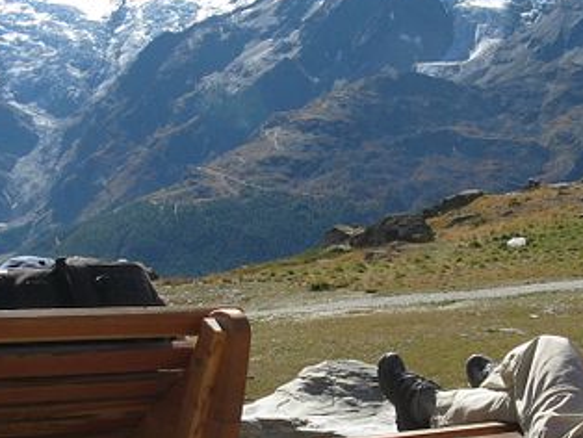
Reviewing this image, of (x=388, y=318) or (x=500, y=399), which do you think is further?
(x=388, y=318)

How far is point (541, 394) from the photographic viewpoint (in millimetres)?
7928

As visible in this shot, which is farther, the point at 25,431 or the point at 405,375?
the point at 405,375

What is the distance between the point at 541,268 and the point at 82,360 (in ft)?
136

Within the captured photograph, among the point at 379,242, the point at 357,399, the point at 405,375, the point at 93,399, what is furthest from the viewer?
the point at 379,242

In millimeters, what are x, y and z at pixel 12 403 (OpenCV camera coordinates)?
(-1166, 771, 5789)

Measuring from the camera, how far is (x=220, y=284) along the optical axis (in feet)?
182

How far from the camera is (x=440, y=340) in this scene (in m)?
25.8

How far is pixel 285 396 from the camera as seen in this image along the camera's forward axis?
1389 centimetres

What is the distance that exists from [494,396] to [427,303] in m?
28.6

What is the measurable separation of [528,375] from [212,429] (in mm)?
2858

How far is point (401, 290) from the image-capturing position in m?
43.6

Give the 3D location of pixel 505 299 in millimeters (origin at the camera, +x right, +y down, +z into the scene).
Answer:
(5530, 2083, 35763)

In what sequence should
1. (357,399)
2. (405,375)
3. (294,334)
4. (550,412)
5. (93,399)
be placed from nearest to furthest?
1. (93,399)
2. (550,412)
3. (405,375)
4. (357,399)
5. (294,334)

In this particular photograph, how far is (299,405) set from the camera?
13463 mm

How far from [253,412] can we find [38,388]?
24.8 ft

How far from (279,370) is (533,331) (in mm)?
6045

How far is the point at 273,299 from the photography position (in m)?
44.2

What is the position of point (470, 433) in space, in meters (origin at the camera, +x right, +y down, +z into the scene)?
(1.07, 1.28, 8.23)

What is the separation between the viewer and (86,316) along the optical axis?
18.1ft

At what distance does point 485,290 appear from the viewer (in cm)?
4012

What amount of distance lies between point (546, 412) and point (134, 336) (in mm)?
2884

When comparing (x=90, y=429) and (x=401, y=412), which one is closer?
(x=90, y=429)
